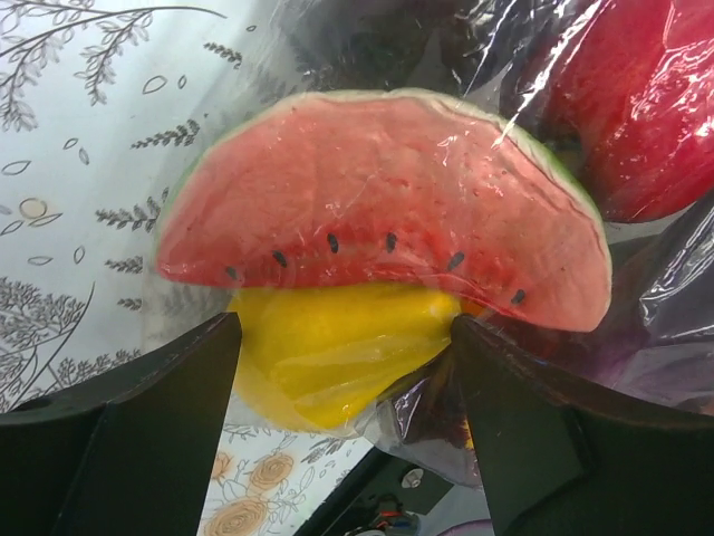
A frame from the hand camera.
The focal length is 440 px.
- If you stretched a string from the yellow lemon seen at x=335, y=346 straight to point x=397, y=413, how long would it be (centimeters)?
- ~4.3 centimeters
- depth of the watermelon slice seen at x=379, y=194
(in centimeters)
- It's 12.5 centimeters away.
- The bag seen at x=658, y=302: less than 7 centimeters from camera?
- no
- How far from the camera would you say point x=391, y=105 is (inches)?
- Around 4.6 inches.
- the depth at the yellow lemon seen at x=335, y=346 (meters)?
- Somewhere near 0.138 meters.
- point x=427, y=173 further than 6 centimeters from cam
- yes
